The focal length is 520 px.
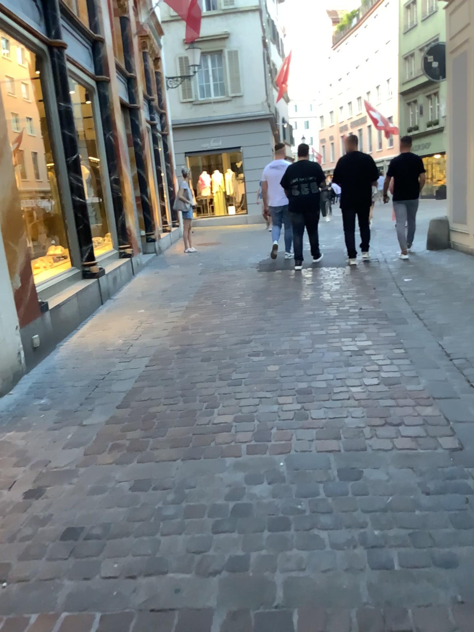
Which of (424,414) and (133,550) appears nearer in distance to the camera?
(133,550)

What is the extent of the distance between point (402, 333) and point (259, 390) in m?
1.45

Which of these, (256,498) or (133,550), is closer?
(133,550)

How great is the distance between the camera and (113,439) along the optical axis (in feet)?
9.26

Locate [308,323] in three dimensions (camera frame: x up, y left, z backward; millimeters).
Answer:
(-126, -640, -4598)

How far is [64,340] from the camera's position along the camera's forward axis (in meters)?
4.95

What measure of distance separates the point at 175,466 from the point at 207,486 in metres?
0.26

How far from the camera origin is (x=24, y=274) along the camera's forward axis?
4.13m

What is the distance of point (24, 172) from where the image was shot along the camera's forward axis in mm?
4449

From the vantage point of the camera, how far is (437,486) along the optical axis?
211 centimetres

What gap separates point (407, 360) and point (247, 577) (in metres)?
2.19

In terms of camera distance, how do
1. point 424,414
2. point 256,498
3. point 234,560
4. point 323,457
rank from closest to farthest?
point 234,560 < point 256,498 < point 323,457 < point 424,414

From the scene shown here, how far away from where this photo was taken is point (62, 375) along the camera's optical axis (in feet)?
13.1

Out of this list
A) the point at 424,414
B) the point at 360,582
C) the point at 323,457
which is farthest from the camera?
the point at 424,414

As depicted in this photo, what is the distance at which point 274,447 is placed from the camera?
2551 millimetres

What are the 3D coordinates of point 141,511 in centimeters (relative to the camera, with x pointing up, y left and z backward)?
(-83, 39, -215)

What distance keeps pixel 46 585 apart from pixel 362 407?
1780mm

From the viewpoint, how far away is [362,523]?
6.33 ft

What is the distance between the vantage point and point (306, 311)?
196 inches

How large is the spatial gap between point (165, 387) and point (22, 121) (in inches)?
106

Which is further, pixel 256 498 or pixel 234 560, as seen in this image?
pixel 256 498

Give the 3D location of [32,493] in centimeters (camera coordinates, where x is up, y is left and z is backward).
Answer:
(-84, 93, -239)

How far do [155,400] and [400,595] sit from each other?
2.01 meters
